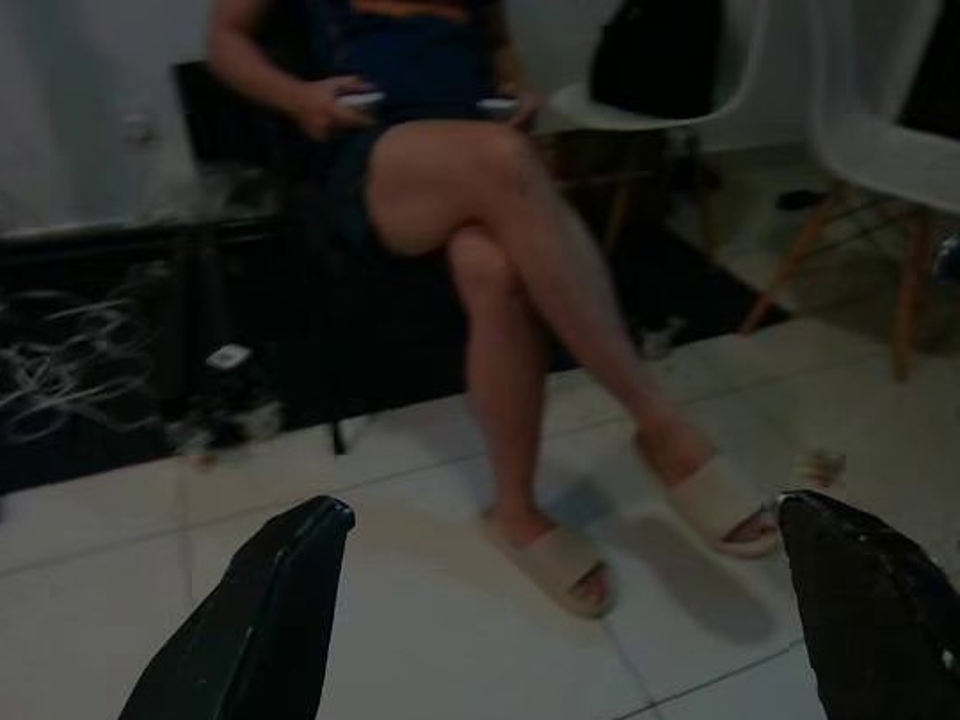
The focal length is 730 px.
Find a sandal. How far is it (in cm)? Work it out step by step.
Position in the image: (562, 559)
Endpoints: (531, 581), (576, 533)
Apparent span = sqrt((576 - 531)**2 + (581 - 533)**2) = 66 px
Physical span ~ 9.7 cm
Distance = focal length * physical span / apparent span = 730 * 9.7 / 66 = 107.3 cm
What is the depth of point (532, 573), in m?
1.069
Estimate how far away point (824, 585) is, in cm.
9.6
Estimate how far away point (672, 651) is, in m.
1.002
